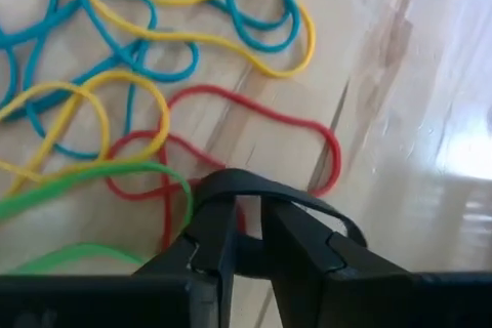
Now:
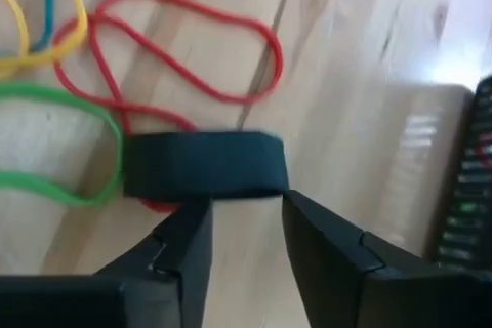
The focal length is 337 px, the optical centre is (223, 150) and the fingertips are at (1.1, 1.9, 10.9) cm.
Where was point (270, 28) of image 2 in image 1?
[328, 129]
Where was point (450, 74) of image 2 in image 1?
out of view
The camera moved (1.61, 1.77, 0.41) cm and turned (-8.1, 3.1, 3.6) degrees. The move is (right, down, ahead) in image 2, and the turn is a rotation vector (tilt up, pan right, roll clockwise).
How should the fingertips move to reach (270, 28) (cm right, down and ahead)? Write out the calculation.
Match in image 1: (328, 129)
Lens distortion: small
Corrected for the turn = (328, 129) rotated by (8.1, -3.1, -3.6) degrees = (307, 75)
Disparity in y = 75 − 28 = 47 px
Pixels from centre = 75 − 150 = -75 px
Depth = (focal length × move down − pixels from centre × move ahead) ÷ disparity = (337 × 1.77 − (-75) × 0.41) ÷ 47 = (596.49 − (-30.75)) ÷ 47 = 627.24 ÷ 47 = 13.3 cm
Right of the camera = (x − centre x) × depth ÷ focal length = (270 − 223) × 13.3 ÷ 337 = 1.9 cm
Down from the camera = (y − centre y) × depth ÷ focal length = (28 − 150) × 13.3 ÷ 337 = -4.8 cm
From the fingertips = (right, down, depth) − fingertips = (1.9, -4.8, 13.3) − (1.1, 1.9, 10.9) = (0.8, -6.7, 2.4) cm
Between the fingers? no
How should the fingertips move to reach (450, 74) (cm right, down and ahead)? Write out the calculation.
Match in image 1: out of view, so can't triangulate
Depth by eye ≈ 16.9 cm
Right of the camera ≈ 11.6 cm
Down from the camera ≈ -3.9 cm
From the fingertips = (right, down, depth) − fingertips = (11.6, -3.9, 16.9) − (1.1, 1.9, 10.9) = (10.5, -5.8, 6.0) cm
Between the fingers? no
